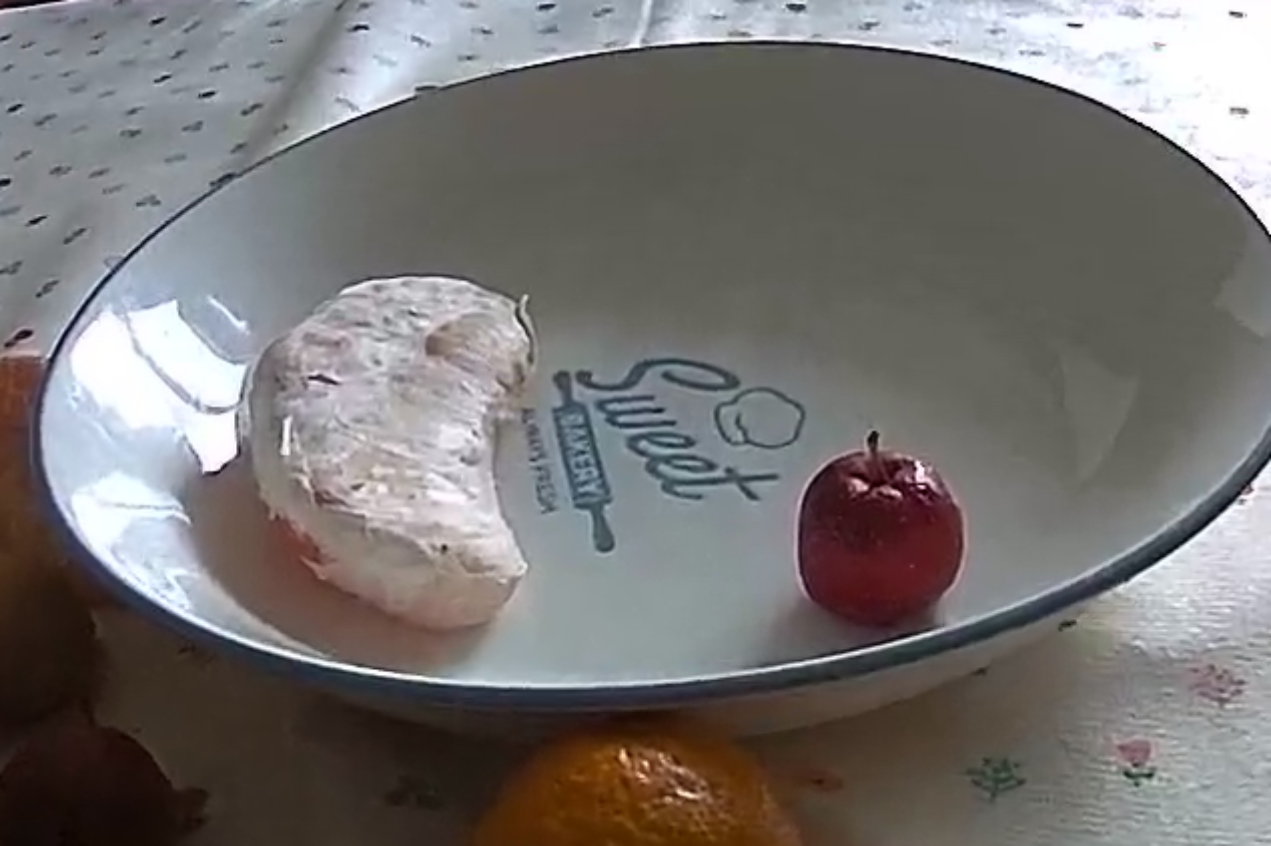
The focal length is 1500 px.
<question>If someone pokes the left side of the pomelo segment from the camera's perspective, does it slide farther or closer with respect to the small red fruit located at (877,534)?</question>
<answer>closer</answer>
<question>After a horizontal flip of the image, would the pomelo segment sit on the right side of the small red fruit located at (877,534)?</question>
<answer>yes</answer>
